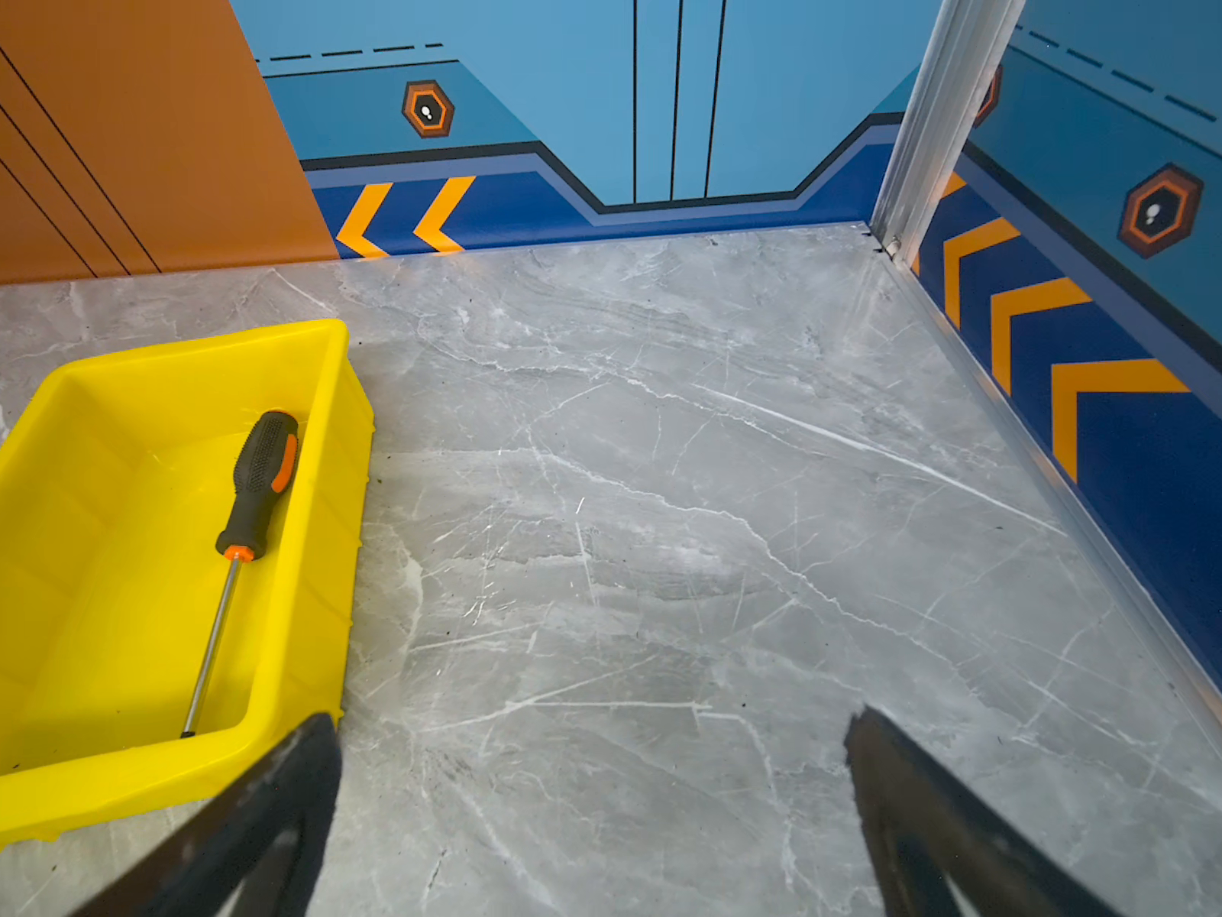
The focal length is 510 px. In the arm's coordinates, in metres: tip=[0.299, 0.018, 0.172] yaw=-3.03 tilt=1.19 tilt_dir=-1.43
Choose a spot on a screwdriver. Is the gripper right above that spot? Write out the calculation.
Screwdriver: pixel (266, 463)
Spot straight below the gripper: (623, 855)
Gap right in the image ≈ -0.216 m
Gap up in the image ≈ 0.180 m
Image right, in the arm's axes = (cos(yaw), sin(yaw)) = (cos(-3.03), sin(-3.03)) = (-0.994, -0.111)
Image up, in the arm's axes = (-sin(yaw), cos(yaw)) = (0.111, -0.994)
Move = gap right · image right + gap up · image up = -0.216 · (-0.994, -0.111) + 0.180 · (0.111, -0.994) = (0.235, -0.155) m
Goal = tip + move = (0.299, 0.018) + (0.235, -0.155) = (0.534, -0.137) m
Length of the move = √(0.235² + (-0.155)²) = 0.282 m
Lined up (within 0.02 m)? 0.282 ≥ 0.02, so no
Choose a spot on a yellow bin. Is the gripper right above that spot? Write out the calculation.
Yellow bin: pixel (47, 619)
Spot straight below the gripper: (623, 855)
Gap right in the image ≈ -0.311 m
Gap up in the image ≈ 0.094 m
Image right, in the arm's axes = (cos(yaw), sin(yaw)) = (cos(-3.03), sin(-3.03)) = (-0.994, -0.111)
Image up, in the arm's axes = (-sin(yaw), cos(yaw)) = (0.111, -0.994)
Move = gap right · image right + gap up · image up = -0.311 · (-0.994, -0.111) + 0.094 · (0.111, -0.994) = (0.320, -0.059) m
Goal = tip + move = (0.299, 0.018) + (0.320, -0.059) = (0.619, -0.041) m
Length of the move = √(0.320² + (-0.059)²) = 0.325 m
Lined up (within 0.02 m)? 0.325 ≥ 0.02, so no
